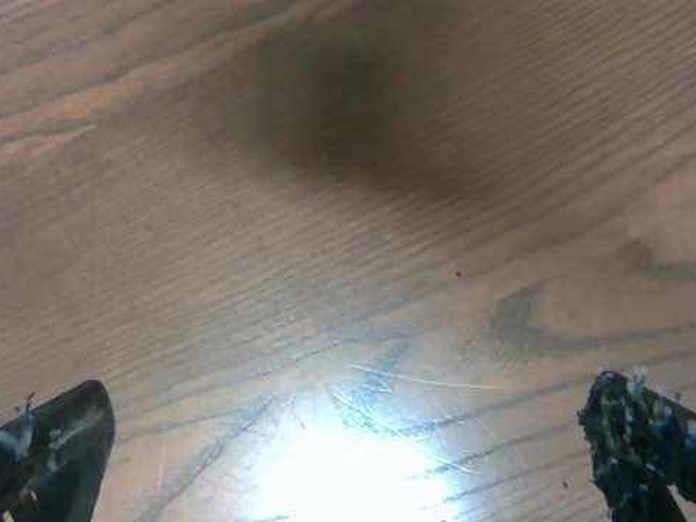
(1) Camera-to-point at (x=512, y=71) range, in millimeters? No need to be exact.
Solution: 254 mm
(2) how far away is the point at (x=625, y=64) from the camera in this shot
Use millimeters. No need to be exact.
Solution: 252 mm
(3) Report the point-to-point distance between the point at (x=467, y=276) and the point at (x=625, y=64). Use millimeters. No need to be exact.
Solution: 141 mm
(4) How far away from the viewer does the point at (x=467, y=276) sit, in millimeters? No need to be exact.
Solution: 252 mm
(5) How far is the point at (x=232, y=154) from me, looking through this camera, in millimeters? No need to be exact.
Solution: 259 mm
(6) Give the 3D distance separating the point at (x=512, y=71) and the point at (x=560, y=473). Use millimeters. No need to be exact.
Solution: 215 mm
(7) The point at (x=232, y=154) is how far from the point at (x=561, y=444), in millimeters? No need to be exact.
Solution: 235 mm
